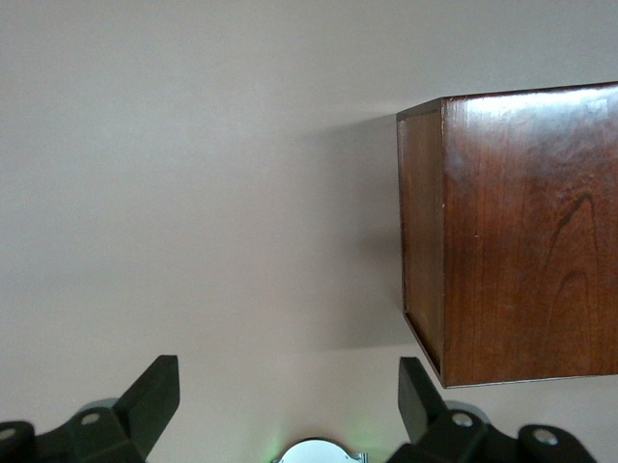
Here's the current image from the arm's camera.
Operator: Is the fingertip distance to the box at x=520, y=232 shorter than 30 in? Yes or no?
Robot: Yes
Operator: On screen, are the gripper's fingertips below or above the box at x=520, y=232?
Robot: Below
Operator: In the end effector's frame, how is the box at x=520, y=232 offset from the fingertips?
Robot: Right by 9.7 in / up by 1.7 in / forward by 10.3 in
